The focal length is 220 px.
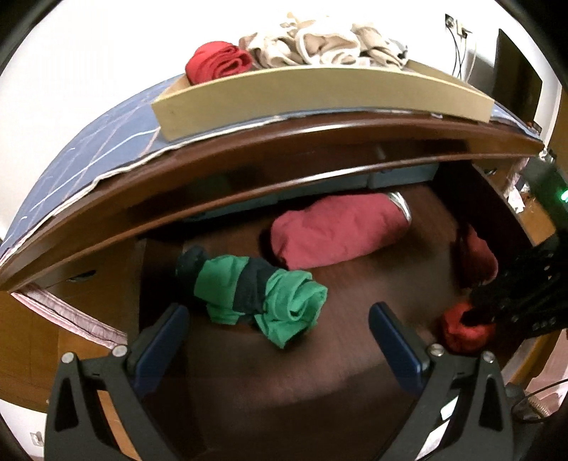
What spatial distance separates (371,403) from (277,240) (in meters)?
0.18

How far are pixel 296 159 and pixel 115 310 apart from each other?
1.446ft

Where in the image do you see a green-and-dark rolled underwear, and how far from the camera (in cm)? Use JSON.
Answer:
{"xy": [263, 301], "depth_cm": 18.2}

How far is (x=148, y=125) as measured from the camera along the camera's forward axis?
166 mm

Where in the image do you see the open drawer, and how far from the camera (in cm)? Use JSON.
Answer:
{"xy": [354, 301], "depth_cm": 20.4}

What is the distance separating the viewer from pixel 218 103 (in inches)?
4.24

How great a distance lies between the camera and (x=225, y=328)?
7.92 inches

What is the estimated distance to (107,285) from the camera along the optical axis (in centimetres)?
26.2

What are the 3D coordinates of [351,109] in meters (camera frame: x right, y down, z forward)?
(0.051, -0.090, 0.124)

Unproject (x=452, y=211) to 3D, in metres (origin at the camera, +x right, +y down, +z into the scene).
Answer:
(0.267, -0.045, 0.252)

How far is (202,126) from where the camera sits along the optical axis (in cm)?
11.8

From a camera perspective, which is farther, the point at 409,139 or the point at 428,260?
the point at 428,260

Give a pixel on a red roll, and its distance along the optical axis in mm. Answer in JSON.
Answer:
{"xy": [218, 62], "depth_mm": 158}

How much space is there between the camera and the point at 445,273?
20.3 cm

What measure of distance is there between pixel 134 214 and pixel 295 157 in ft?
0.41

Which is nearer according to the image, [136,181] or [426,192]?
[136,181]

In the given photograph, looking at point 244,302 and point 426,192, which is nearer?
point 244,302

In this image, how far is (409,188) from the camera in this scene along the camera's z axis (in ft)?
0.94

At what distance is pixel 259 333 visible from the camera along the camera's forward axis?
7.69 inches

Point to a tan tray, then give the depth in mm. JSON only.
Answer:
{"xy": [312, 96], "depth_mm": 114}

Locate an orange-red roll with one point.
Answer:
[458,329]

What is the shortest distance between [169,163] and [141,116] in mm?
176
